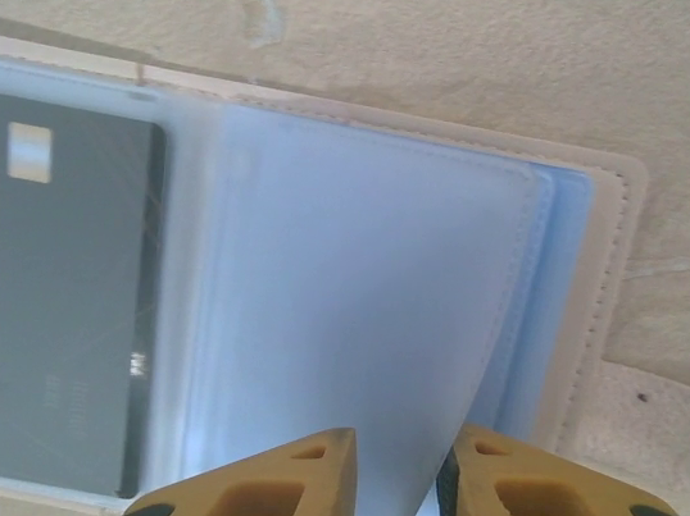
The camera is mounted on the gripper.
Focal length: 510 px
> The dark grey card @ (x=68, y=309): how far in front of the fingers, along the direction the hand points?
About 2.4 centimeters.
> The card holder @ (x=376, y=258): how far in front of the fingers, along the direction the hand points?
About 2.1 centimeters.
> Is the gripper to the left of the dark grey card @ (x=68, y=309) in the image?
Nope.
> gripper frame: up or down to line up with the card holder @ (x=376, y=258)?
Up.
